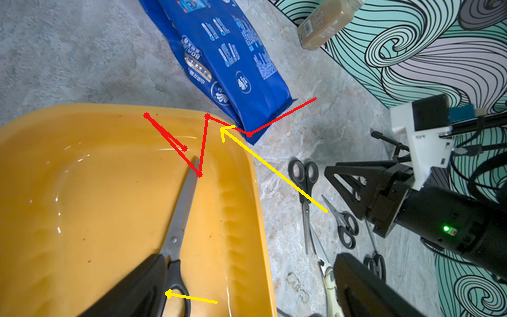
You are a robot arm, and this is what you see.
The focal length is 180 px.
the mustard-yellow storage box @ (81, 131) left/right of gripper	left
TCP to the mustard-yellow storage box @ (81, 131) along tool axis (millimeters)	56
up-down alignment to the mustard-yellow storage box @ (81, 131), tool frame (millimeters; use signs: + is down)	-50
